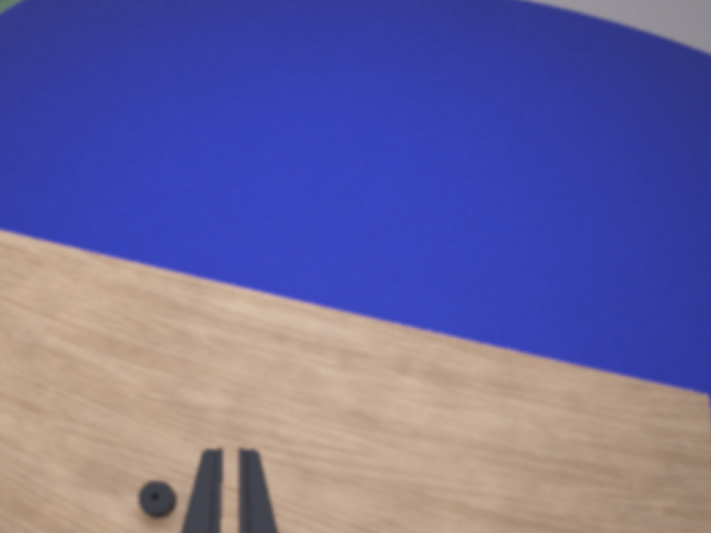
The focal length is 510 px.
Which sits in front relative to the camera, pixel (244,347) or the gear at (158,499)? Closer: the gear at (158,499)
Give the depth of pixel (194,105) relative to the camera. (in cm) The depth is 239.9 cm.
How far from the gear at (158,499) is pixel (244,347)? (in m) It's about 0.184 m.
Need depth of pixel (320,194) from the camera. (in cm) About 195.2 cm.
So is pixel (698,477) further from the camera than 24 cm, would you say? yes
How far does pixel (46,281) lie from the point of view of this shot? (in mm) Roughly 552 mm from the viewpoint.
